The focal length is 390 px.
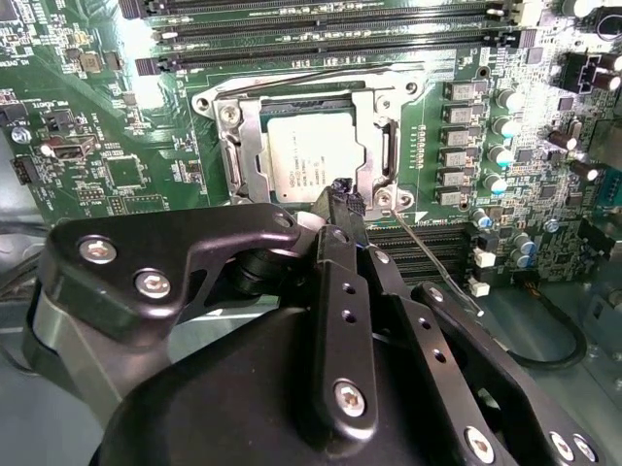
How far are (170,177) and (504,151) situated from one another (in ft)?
0.533

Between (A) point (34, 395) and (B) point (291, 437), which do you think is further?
(A) point (34, 395)

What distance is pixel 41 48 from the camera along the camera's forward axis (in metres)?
0.161

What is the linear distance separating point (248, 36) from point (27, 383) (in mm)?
202

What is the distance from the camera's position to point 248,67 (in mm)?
165

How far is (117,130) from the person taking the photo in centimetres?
17.9

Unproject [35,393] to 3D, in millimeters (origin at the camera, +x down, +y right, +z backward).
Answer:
(81, -137, -189)

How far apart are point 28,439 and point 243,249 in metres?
0.152

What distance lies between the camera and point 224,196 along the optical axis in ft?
0.648

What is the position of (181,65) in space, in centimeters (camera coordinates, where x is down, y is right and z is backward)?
(-7.1, -5.5, -16.4)

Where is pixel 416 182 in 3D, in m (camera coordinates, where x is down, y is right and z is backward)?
(-0.025, 0.054, -0.196)

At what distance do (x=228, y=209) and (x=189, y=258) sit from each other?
0.026 metres

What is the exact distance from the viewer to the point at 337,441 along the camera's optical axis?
0.197 ft

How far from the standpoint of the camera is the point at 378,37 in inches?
6.31

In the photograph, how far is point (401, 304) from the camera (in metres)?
0.099

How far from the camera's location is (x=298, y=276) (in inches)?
4.36

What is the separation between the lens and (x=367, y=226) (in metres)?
0.208

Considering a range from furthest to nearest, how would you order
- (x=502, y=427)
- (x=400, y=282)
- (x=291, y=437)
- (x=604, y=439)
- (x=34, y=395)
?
(x=34, y=395) → (x=604, y=439) → (x=400, y=282) → (x=502, y=427) → (x=291, y=437)

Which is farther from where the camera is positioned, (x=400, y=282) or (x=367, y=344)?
(x=400, y=282)

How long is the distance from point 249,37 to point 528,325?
19.9 cm

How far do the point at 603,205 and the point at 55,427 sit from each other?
0.956 ft

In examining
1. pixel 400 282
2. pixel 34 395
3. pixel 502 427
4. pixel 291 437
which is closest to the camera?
pixel 291 437

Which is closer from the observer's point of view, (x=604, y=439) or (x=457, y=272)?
(x=604, y=439)
